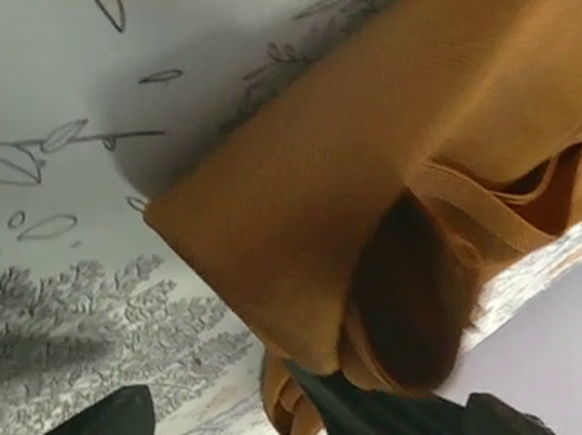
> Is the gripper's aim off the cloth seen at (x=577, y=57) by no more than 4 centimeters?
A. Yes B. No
B
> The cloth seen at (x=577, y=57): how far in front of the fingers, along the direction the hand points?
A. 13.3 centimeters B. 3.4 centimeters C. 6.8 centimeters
C
